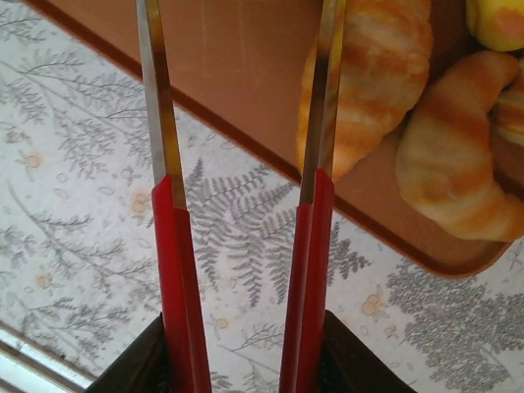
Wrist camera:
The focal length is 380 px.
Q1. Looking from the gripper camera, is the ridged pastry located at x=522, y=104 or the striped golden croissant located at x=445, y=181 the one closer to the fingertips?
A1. the striped golden croissant

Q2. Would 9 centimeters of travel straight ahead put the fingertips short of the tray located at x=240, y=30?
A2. yes

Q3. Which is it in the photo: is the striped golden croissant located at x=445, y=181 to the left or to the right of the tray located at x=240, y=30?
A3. right

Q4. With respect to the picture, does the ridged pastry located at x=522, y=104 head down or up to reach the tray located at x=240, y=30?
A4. up

